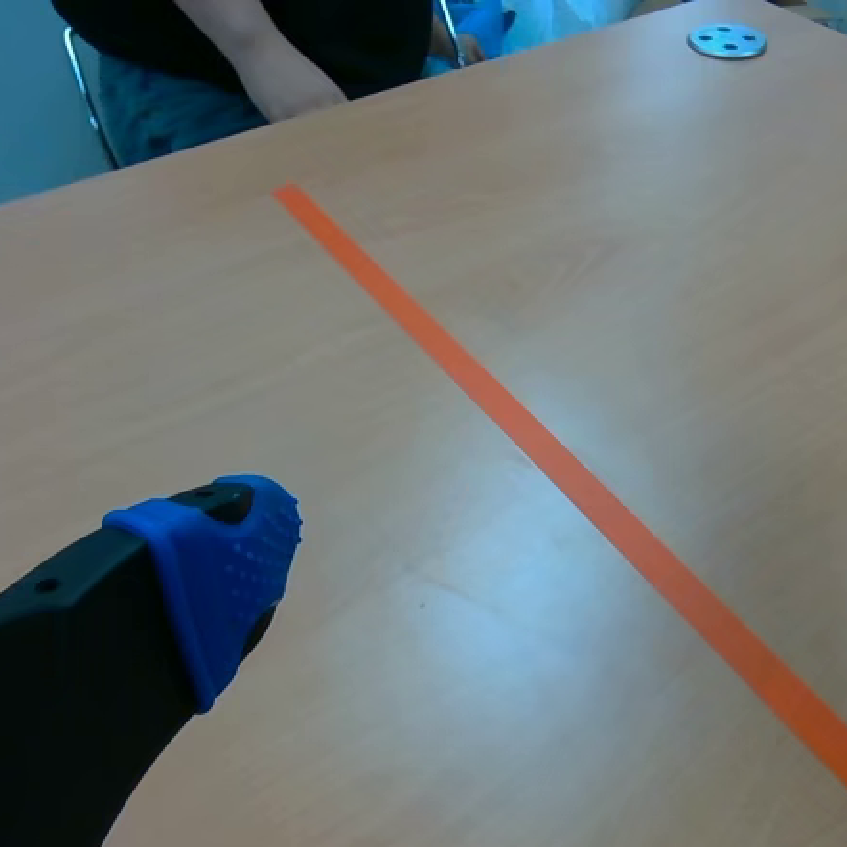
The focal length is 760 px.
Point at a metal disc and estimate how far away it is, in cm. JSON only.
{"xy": [725, 39], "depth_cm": 68.9}
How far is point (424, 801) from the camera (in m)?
0.28
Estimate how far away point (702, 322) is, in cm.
45.1
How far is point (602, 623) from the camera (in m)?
0.33
